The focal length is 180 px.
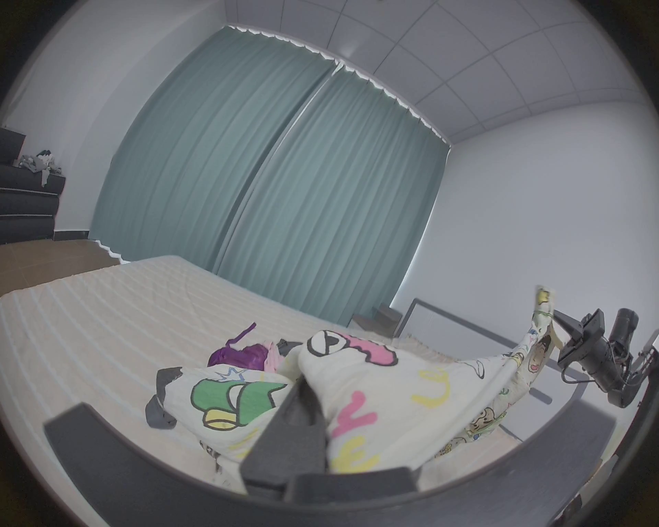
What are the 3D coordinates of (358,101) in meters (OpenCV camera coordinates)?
(0.312, -1.695, 1.445)

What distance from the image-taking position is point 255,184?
131.5 cm

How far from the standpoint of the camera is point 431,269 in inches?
60.69

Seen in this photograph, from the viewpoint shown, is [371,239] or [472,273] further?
[371,239]

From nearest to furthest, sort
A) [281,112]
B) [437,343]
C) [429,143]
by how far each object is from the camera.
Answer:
1. [437,343]
2. [281,112]
3. [429,143]

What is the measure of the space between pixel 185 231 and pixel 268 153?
0.966m

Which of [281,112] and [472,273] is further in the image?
[281,112]

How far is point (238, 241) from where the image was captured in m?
1.366

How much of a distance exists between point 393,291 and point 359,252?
24.06 inches

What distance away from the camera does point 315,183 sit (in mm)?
1473

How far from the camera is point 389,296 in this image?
1.867 meters

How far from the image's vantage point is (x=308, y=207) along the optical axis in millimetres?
1490

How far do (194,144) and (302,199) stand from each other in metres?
1.109

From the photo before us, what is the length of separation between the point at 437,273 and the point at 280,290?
55.77 inches

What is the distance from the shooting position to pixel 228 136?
47.37 inches

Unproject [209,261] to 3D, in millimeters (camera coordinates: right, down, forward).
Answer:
(-1013, -11, 1333)

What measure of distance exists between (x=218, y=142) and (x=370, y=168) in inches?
55.57

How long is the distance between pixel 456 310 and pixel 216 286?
166.2 centimetres

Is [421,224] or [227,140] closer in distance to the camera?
[227,140]

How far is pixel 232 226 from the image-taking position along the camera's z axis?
1314mm

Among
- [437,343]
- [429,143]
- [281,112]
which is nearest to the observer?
[437,343]

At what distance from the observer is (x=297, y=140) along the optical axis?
1362mm

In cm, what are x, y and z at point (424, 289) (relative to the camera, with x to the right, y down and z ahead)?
(89.3, 24.2, 154.4)
